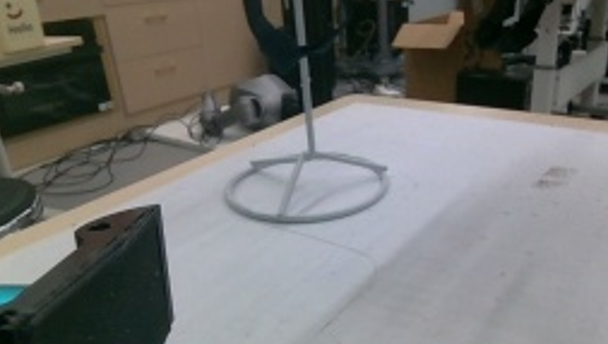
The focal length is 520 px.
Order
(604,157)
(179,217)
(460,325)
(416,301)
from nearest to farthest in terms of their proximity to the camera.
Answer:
(460,325) < (416,301) < (179,217) < (604,157)

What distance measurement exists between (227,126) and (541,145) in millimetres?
2206

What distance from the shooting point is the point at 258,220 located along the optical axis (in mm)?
396

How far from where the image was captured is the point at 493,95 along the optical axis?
2.178 meters

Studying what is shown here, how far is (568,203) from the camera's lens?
375mm

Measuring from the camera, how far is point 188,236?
0.382 m

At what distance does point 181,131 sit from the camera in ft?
9.127

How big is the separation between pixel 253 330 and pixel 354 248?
9.7cm

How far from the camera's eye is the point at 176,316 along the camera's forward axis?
0.294m

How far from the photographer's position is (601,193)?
1.262 ft

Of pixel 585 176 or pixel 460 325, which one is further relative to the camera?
pixel 585 176

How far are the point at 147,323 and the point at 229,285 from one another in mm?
240

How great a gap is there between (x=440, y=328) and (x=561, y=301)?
71 mm

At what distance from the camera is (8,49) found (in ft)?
4.703

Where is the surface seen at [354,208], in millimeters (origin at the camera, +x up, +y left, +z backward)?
(-28, -39, -391)

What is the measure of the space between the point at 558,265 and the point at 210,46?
3080 millimetres

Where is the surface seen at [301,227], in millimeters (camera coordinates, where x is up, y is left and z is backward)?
(-41, 1, -379)

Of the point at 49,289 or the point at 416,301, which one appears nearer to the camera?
the point at 49,289

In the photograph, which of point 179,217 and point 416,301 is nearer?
point 416,301

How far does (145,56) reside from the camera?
2.926 meters

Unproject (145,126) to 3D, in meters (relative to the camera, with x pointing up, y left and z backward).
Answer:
(0.242, 0.852, -2.943)

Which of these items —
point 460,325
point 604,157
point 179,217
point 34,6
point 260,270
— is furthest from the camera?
point 34,6

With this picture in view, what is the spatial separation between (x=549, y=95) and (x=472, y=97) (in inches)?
12.41
